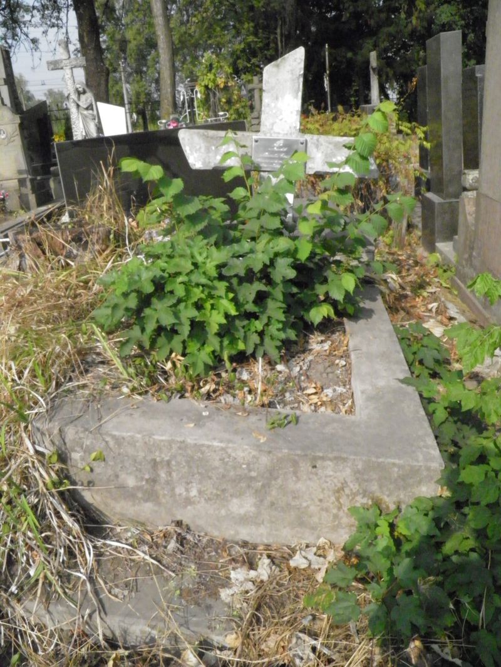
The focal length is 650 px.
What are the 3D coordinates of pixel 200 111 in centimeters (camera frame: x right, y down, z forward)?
(-143, -636, 1862)

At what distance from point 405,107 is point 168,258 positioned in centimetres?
2174

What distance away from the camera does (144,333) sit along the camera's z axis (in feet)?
9.88

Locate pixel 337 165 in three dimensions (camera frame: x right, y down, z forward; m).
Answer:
(0.49, -0.93, 3.62)

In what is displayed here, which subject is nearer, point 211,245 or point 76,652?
point 76,652

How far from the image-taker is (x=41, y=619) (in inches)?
104

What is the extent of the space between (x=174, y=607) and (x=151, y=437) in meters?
0.67

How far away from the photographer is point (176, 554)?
2.77 metres

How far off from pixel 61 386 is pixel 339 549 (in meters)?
1.49

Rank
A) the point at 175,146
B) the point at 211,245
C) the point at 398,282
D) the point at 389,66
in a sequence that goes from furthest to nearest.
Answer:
the point at 389,66 > the point at 175,146 > the point at 398,282 > the point at 211,245

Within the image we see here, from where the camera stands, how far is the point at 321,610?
8.02 ft

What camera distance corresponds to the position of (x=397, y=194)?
3578 mm

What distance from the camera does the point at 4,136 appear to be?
459 inches

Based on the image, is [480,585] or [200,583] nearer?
[480,585]

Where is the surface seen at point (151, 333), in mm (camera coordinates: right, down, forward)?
(-457, -1, 3014)

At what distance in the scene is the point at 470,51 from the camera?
23.9 m

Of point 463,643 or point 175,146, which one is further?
point 175,146

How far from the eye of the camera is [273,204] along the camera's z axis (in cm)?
330

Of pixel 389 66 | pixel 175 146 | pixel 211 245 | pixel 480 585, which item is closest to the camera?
pixel 480 585

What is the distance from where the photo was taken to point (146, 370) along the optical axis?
317 cm

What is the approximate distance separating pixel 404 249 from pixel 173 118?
10869 millimetres

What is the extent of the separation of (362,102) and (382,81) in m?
1.05

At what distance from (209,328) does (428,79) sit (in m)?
4.79
